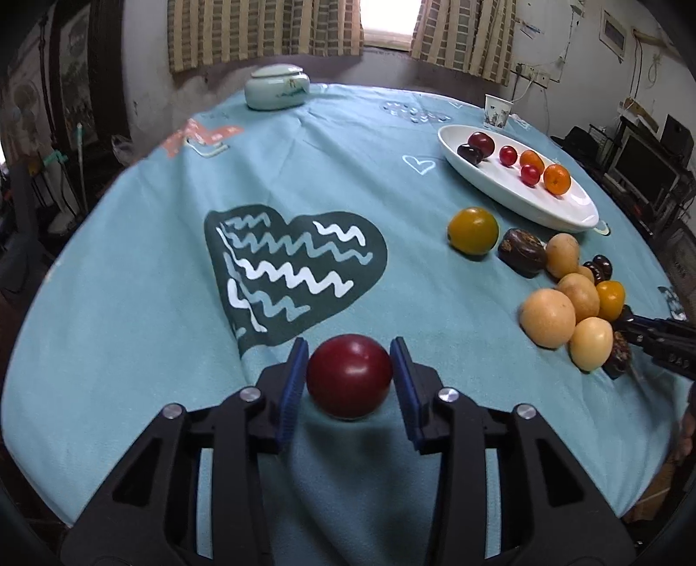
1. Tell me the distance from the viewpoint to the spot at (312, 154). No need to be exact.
29 centimetres.
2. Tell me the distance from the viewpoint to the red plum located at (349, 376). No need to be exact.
10 centimetres.
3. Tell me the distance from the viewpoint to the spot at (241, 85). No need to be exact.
93 centimetres.
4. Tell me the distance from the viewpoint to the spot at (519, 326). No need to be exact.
16 centimetres.
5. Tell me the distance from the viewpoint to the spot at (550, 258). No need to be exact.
19 centimetres.
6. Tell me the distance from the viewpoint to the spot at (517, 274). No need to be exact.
19 centimetres.
